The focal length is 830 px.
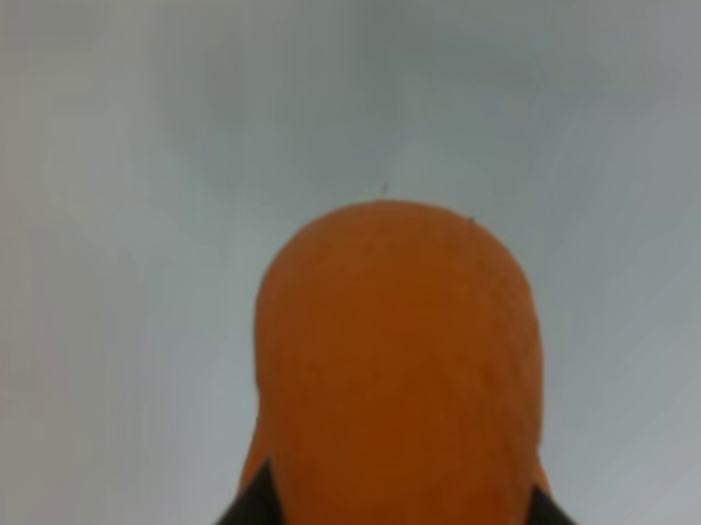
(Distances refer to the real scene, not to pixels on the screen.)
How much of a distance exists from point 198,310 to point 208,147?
0.164 feet

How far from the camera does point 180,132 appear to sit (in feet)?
0.78

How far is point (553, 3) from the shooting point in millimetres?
222

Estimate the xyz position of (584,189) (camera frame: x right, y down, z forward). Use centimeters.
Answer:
(6.6, -2.1, 23.5)

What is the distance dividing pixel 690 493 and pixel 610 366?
0.05 m

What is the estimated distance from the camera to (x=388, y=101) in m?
0.23

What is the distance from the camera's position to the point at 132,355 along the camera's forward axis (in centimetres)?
25.8

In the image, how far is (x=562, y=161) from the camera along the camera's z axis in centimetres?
23.3

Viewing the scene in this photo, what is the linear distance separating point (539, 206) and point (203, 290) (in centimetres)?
10.2

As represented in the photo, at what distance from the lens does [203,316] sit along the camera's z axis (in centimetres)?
25.3

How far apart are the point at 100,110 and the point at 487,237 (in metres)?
0.12

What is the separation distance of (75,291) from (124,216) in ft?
0.09

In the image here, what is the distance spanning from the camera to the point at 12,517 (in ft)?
0.90

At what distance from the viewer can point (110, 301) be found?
25.4cm

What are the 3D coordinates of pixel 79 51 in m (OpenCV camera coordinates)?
(-0.076, -0.060, 0.234)

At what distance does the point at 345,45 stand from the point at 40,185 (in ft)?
0.32

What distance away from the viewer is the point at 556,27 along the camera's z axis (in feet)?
0.73

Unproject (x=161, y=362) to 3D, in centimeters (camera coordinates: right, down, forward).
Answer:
(-5.8, 3.1, 25.8)
